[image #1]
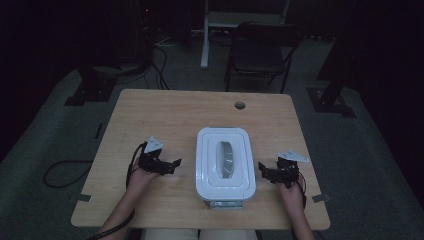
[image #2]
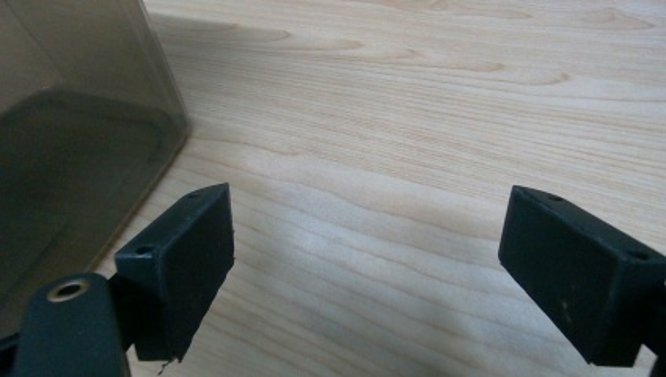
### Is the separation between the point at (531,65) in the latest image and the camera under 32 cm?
Yep

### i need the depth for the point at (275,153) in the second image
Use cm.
16.7

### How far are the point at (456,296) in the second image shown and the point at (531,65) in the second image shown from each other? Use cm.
14.5

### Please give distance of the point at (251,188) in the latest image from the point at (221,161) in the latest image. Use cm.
2.4

